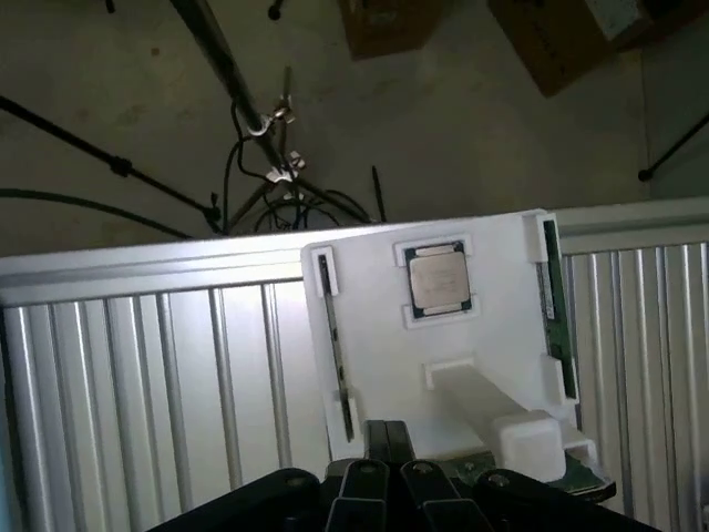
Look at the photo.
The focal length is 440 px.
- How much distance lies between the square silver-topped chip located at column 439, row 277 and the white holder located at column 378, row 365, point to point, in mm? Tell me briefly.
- Roughly 81 mm.
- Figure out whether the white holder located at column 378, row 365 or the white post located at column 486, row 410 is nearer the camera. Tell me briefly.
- The white post, I think.
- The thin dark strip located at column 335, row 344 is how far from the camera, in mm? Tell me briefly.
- Its depth is about 313 mm.
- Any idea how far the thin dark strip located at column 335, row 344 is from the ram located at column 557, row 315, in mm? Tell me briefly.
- Roughly 166 mm.
